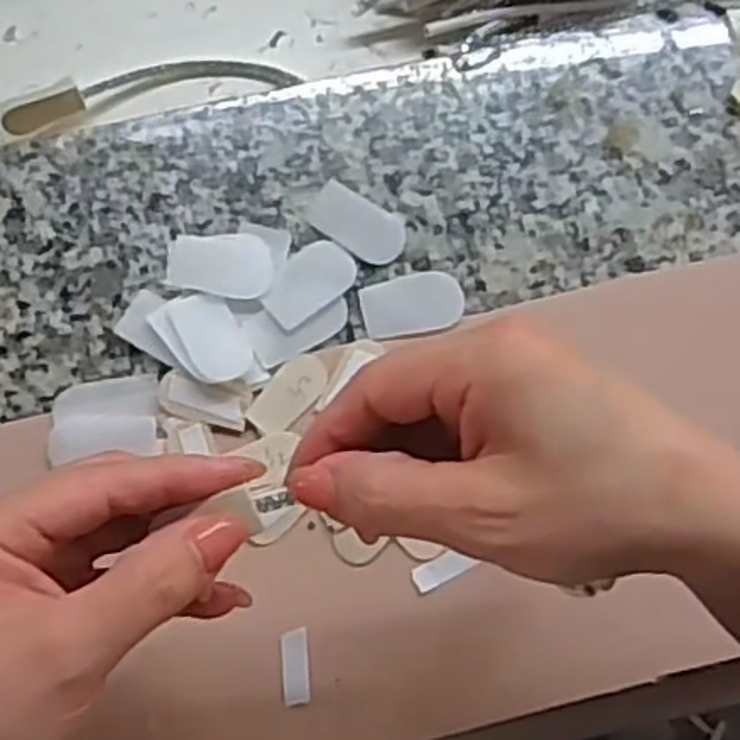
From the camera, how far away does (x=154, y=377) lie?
0.40m

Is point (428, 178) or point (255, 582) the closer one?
point (255, 582)

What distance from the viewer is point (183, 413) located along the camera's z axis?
1.280ft

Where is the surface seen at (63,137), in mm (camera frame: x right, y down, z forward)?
(-135, -102, 416)

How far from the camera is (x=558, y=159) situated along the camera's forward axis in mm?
430

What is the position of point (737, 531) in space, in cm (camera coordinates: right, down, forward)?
(9.4, 4.1, 25.5)

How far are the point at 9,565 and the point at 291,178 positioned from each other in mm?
218

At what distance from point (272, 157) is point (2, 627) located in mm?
239

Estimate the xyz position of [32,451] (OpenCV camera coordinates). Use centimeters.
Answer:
(-13.6, 3.3, 38.6)

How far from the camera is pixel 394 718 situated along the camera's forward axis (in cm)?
37.6

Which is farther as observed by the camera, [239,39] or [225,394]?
[239,39]

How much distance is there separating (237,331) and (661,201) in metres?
0.19

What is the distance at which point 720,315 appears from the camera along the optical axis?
16.62 inches

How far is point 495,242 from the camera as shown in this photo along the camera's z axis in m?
0.42

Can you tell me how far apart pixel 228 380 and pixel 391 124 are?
137 mm

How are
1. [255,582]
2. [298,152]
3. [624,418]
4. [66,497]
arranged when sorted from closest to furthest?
[624,418] < [66,497] < [255,582] < [298,152]

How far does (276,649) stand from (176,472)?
0.12 meters

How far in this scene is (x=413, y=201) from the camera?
421mm

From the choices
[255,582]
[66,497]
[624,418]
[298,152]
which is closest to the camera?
[624,418]

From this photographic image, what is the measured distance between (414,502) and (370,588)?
5.39 inches

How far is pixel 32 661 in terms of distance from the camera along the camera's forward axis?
9.88 inches

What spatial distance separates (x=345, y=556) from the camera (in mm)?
387

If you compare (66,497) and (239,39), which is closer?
(66,497)
